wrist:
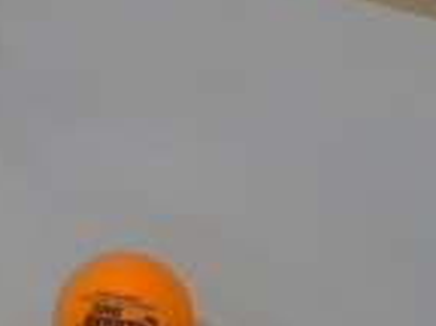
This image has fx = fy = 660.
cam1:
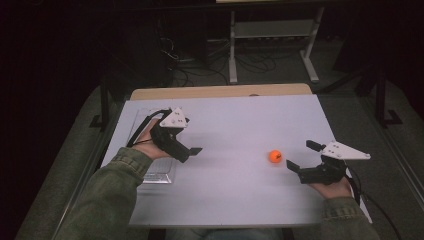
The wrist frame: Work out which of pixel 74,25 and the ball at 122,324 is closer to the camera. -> the ball at 122,324
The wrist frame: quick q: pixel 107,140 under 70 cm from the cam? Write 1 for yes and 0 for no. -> 1
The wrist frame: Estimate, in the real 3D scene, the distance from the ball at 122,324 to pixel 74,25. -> 25.1 cm
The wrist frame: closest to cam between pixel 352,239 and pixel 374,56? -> pixel 352,239
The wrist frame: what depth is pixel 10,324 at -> 20.6 cm
